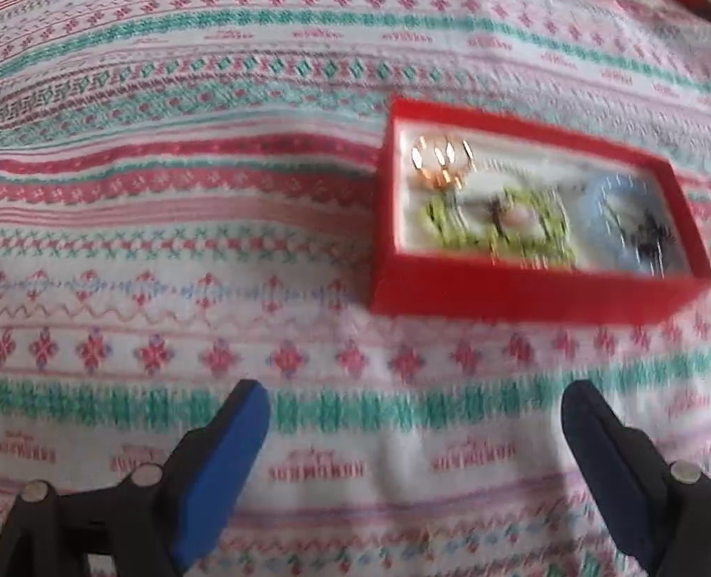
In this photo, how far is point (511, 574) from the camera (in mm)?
150

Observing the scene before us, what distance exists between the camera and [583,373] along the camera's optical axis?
196mm

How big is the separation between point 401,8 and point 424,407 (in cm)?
31.8

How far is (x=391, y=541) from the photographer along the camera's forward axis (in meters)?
0.153

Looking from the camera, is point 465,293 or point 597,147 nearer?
point 465,293

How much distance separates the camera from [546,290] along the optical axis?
178 mm

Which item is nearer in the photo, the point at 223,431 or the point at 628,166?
the point at 223,431

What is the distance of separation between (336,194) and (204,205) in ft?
0.235

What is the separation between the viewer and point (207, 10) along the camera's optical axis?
0.291m

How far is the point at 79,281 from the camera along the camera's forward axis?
0.173 meters

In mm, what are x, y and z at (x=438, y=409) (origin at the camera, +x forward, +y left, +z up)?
(188, -36, -55)

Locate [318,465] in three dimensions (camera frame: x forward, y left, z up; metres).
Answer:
(0.165, 0.016, -0.072)

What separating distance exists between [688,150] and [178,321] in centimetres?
42.4

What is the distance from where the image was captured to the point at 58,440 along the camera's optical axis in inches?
5.89

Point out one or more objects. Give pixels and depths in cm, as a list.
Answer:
- red open jewelry box [523, 295]: 18.2 cm

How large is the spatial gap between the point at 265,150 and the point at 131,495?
0.201 meters

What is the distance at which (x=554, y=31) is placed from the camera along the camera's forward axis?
0.327 meters

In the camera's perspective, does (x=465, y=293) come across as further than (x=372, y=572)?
Yes
